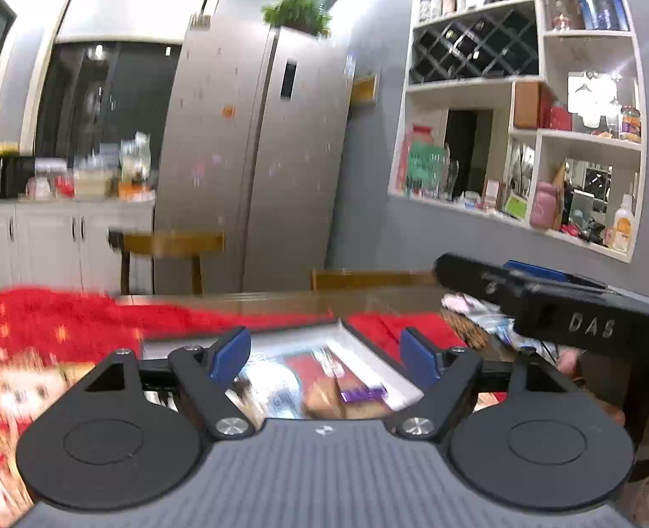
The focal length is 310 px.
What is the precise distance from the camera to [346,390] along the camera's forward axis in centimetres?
37.8

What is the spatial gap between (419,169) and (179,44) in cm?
185.3

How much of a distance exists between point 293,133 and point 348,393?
1386mm

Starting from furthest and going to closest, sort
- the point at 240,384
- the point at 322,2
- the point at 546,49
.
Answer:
the point at 322,2 → the point at 546,49 → the point at 240,384

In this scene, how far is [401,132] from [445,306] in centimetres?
94.1

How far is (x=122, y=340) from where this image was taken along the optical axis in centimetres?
39.9

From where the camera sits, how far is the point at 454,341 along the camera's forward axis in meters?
0.561

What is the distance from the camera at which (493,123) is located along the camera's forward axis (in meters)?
1.952

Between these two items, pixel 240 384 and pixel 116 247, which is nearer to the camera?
pixel 240 384

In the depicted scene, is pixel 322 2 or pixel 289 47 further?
pixel 322 2

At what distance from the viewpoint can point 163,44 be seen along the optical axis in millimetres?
1596

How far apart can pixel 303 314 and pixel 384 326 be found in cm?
16.8

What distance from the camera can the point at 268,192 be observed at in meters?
1.515

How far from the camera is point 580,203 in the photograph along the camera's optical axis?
79.1 centimetres

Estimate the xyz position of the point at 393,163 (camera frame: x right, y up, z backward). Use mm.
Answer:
(327, 475, -1426)

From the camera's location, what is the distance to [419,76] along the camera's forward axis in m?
1.252

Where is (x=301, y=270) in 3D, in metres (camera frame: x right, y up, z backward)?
(-0.124, -0.033, -1.732)

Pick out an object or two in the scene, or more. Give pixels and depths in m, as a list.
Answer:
- open box [366, 346]: 0.476 m
- cloth [65, 323]: 0.387 m
- plant [296, 14]: 1.331 m
- refrigerator [258, 162]: 1.442 m
- table [283, 299]: 0.704 m
